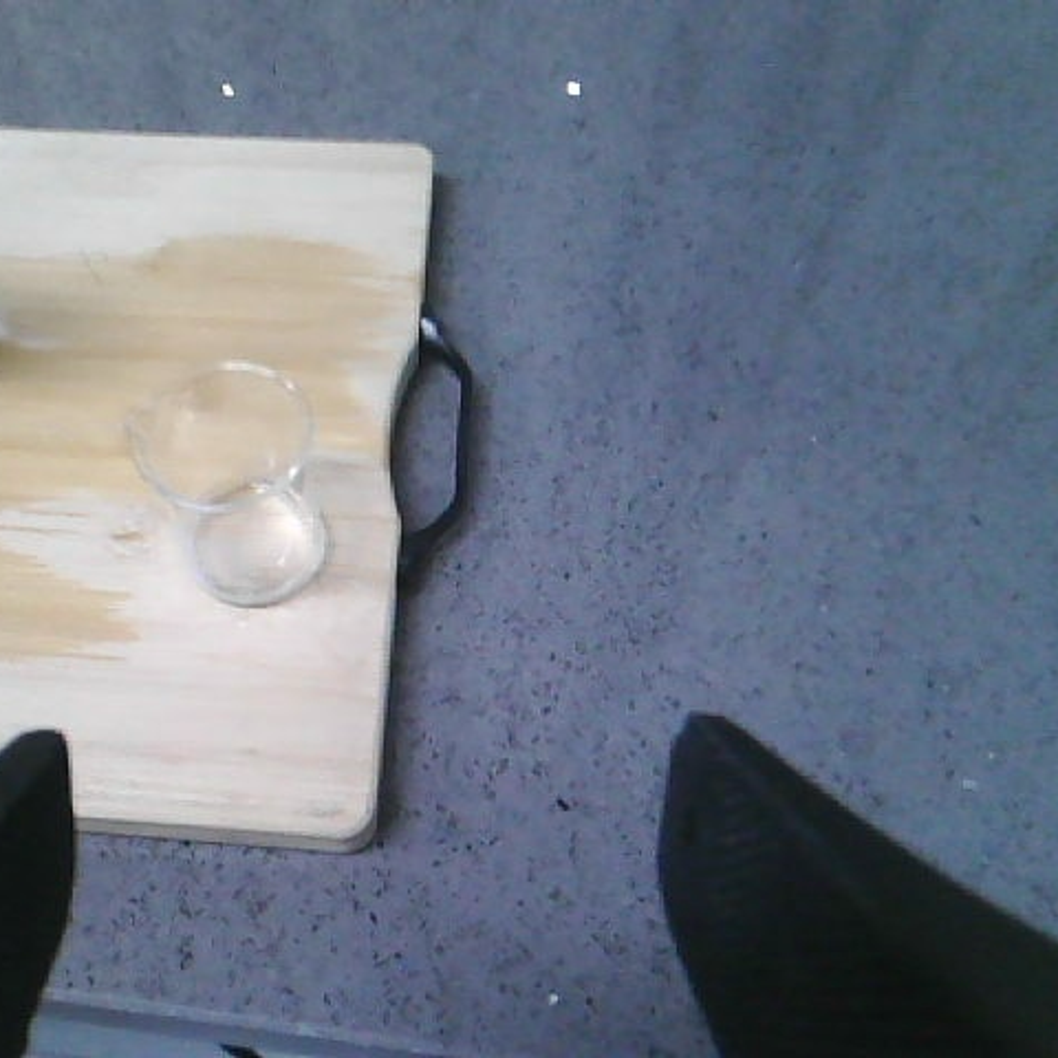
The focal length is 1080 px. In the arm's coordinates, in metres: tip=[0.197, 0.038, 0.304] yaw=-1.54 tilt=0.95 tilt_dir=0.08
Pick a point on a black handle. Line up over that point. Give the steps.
Black handle: pixel (437, 450)
Spot straight below the gripper: (442, 1046)
Error right in the picture ≈ 0.011 m
Error up in the picture ≈ 0.186 m
Picture right, in the arm's axes = (cos(yaw), sin(yaw)) = (cos(-1.54), sin(-1.54)) = (0.031, -1.000)
Picture up, in the arm's axes = (-sin(yaw), cos(yaw)) = (1.000, 0.031)
Move = error right * picture right + error up * picture up = 0.011 * (0.031, -1.000) + 0.186 * (1.000, 0.031) = (0.186, -0.005) m
Goal = tip + move = (0.197, 0.038) + (0.186, -0.005) = (0.383, 0.033) m
Length of the move = sqrt(0.186^2 + (-0.005)^2) = 0.186 m
Already lined up (within 0.02 m)? 0.186 >= 0.02, so no
